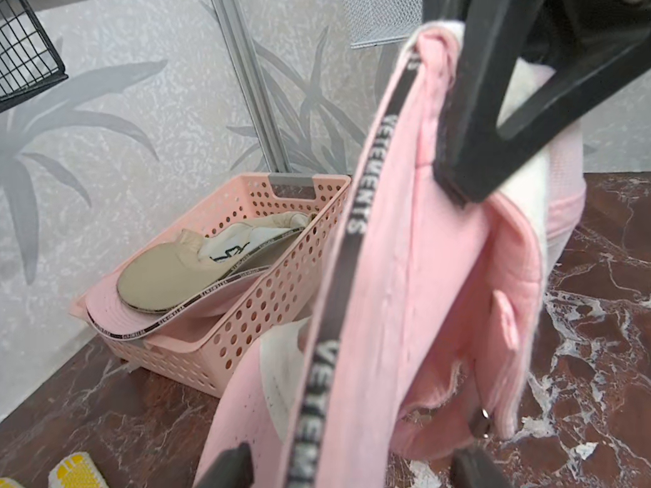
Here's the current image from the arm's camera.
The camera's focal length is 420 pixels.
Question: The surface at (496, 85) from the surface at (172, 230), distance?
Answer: Roughly 543 millimeters

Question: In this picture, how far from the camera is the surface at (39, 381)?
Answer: Roughly 547 millimeters

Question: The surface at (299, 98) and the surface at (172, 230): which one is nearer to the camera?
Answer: The surface at (172, 230)

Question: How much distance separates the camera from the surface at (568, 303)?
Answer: Roughly 396 millimeters

